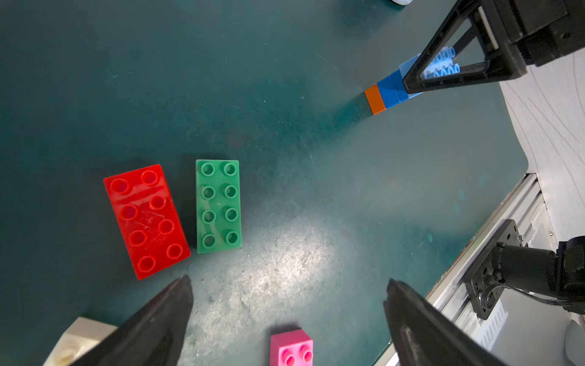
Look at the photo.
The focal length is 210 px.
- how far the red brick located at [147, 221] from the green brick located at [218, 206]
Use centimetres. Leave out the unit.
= 4.4
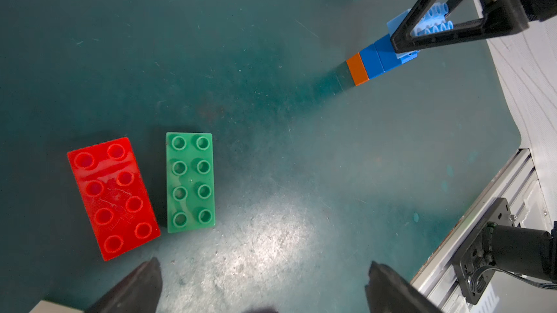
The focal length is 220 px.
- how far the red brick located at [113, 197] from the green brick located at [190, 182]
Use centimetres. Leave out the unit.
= 4.5
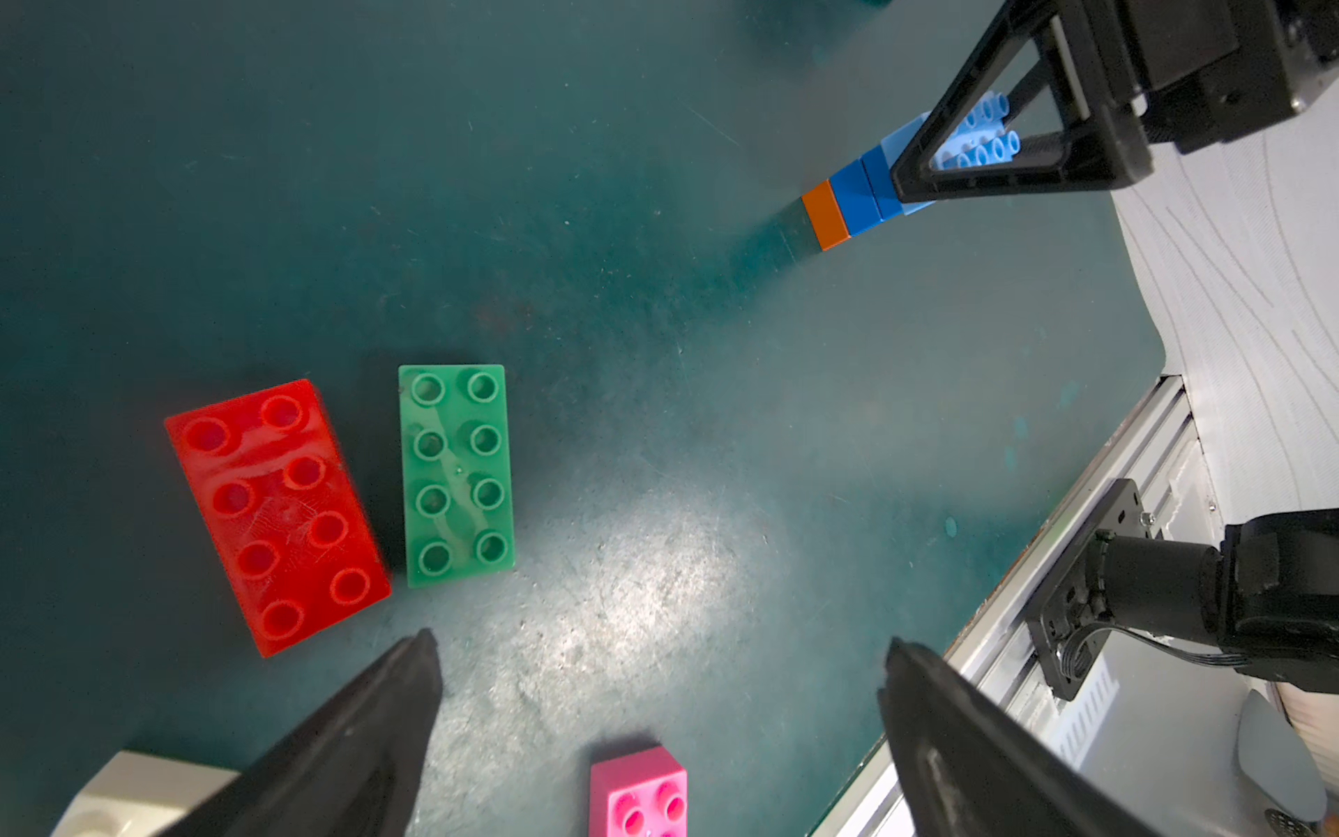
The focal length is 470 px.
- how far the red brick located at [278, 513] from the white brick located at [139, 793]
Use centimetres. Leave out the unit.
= 6.5
